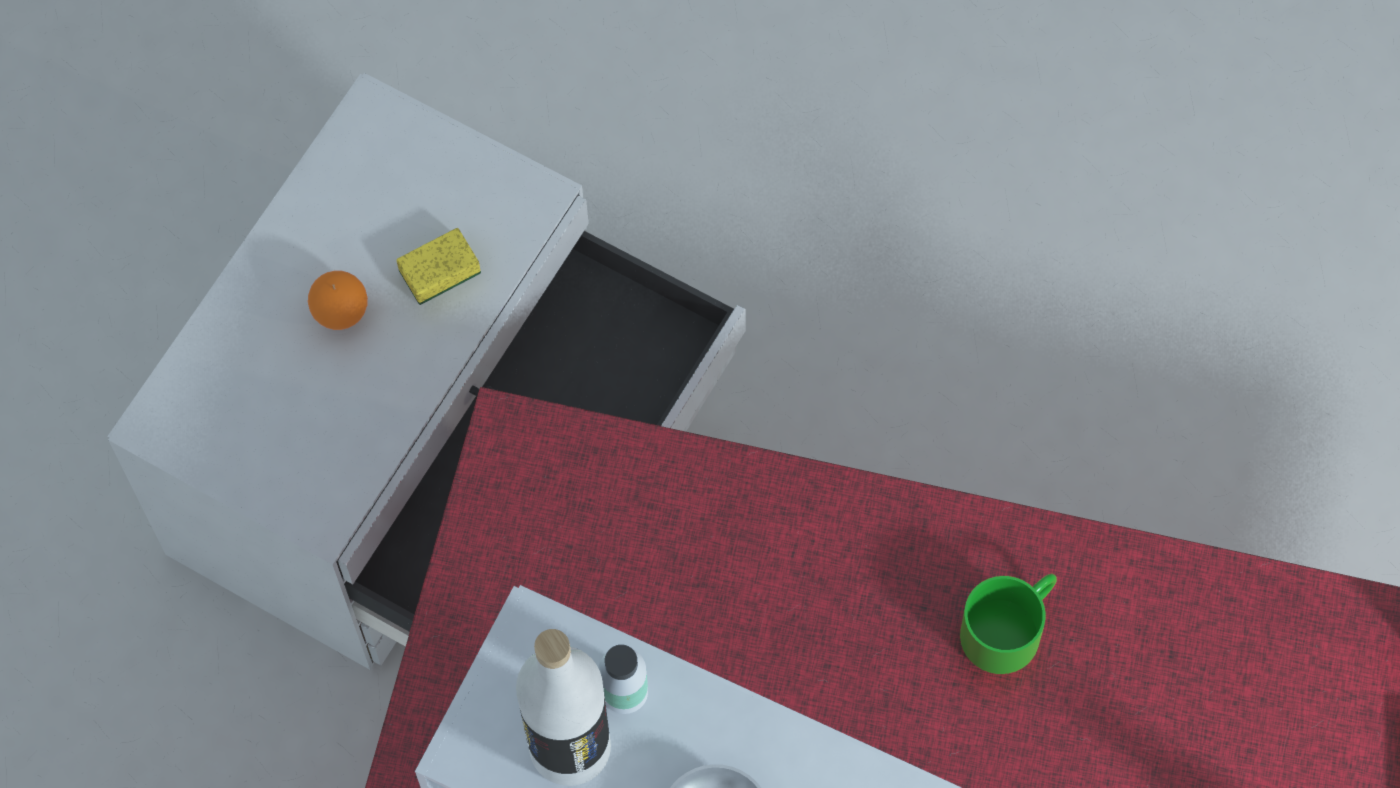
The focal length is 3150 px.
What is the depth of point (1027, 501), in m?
4.16
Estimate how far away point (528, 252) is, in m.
3.86
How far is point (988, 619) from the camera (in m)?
3.47
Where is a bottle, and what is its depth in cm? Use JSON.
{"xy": [623, 679], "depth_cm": 286.7}
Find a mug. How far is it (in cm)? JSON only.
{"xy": [1004, 622], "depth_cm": 346.5}
